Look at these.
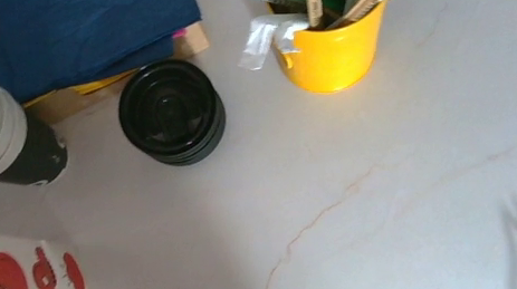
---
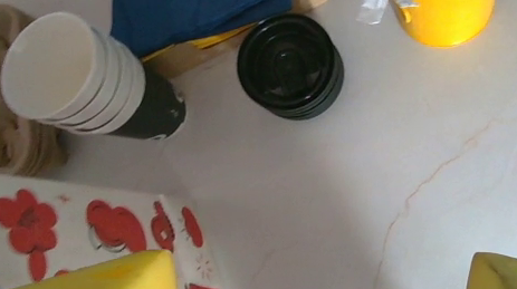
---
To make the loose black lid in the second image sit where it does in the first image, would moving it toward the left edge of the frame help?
yes
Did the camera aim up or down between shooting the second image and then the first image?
up
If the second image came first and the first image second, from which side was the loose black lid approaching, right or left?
right
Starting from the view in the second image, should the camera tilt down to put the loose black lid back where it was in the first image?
no
